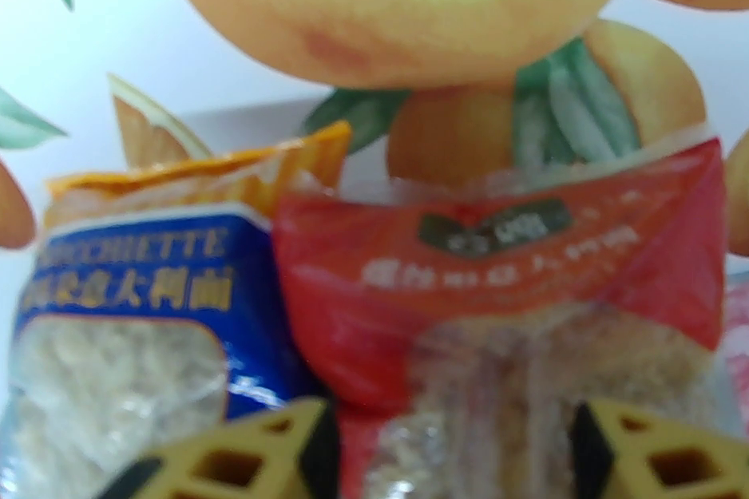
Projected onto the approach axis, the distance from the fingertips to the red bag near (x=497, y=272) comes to 6.2 cm.
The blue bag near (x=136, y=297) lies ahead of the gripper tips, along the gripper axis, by 6.6 cm.
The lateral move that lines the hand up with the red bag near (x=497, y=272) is 1.0 cm right.
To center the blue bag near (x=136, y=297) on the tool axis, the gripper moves 11.7 cm left and 3.0 cm down.
